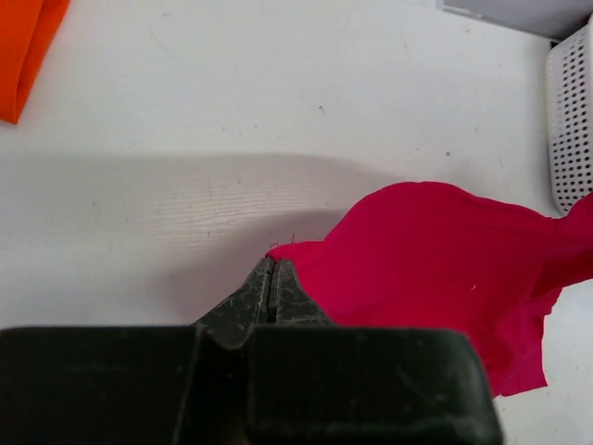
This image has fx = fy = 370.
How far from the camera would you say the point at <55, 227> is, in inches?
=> Close to 12.7 inches.
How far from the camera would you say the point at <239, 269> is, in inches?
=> Close to 15.2 inches.
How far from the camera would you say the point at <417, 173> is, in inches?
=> Close to 19.4 inches.
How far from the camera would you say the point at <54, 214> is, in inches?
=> Close to 12.7 inches.
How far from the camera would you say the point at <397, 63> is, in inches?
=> Close to 19.5 inches.
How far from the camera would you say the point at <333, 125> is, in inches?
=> Close to 17.6 inches.
